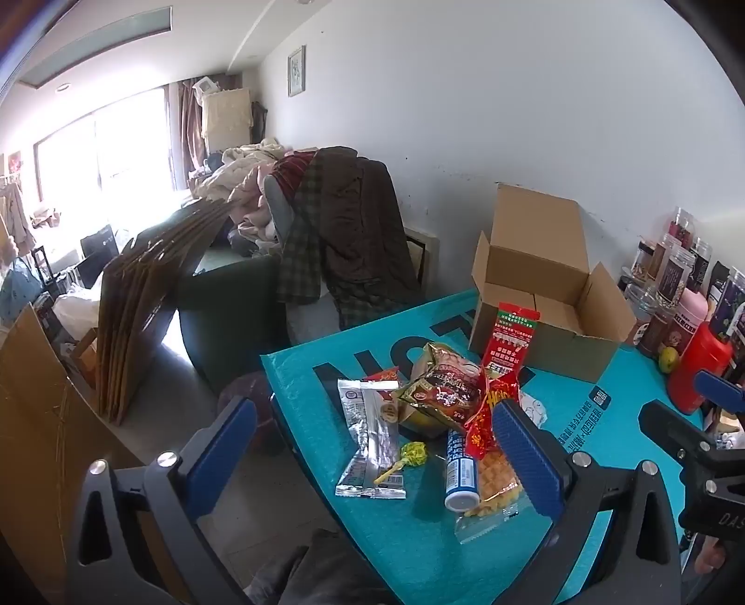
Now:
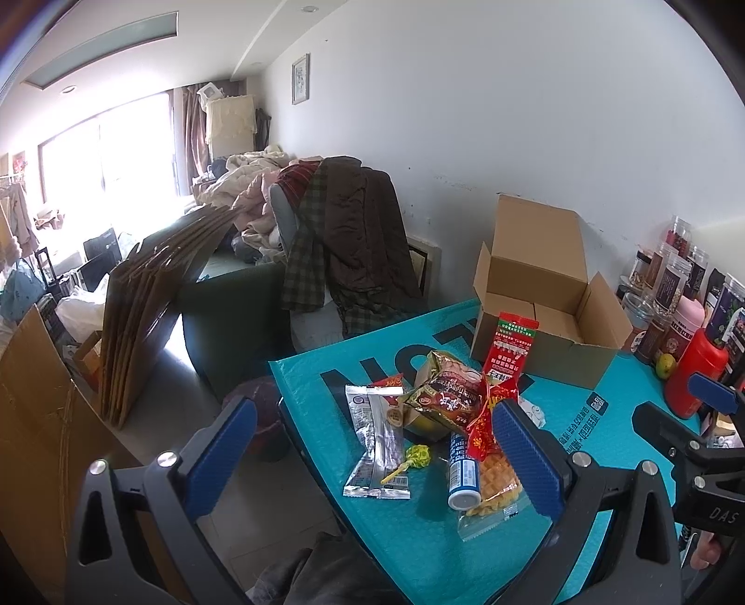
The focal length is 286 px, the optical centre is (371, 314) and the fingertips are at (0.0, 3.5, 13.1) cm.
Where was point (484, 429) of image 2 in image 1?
[483, 425]
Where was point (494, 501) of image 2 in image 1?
[494, 501]
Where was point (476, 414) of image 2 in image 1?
[475, 410]
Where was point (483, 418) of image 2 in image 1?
[482, 414]
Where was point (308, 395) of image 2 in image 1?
[301, 390]
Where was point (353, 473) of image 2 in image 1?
[346, 472]
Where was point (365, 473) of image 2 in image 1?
[358, 472]
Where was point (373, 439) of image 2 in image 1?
[366, 436]
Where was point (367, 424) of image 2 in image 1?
[360, 420]
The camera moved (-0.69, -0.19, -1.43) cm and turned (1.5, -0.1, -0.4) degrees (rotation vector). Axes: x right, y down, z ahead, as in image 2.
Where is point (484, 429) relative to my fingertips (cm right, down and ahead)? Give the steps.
In image 1: (483, 425)
Lens distortion: too large to triangulate
Depth ≈ 24.2 cm
Right of the camera ≈ 10.7 cm
Down from the camera ≈ 11.0 cm
Offset = (right, down, depth) - fingertips = (10.7, 11.0, 24.2) - (0.0, 3.5, 13.1) = (10.7, 7.5, 11.1) cm
Would closing now pinch that exact spot? no
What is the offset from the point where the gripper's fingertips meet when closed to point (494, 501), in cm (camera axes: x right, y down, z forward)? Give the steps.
In image 1: (494, 501)
Lens distortion: too large to triangulate
Depth ≈ 21.4 cm
Right of the camera ≈ 11.9 cm
Down from the camera ≈ 18.1 cm
Offset = (right, down, depth) - fingertips = (11.9, 18.1, 21.4) - (0.0, 3.5, 13.1) = (11.9, 14.6, 8.3) cm
Would closing now pinch that exact spot? no
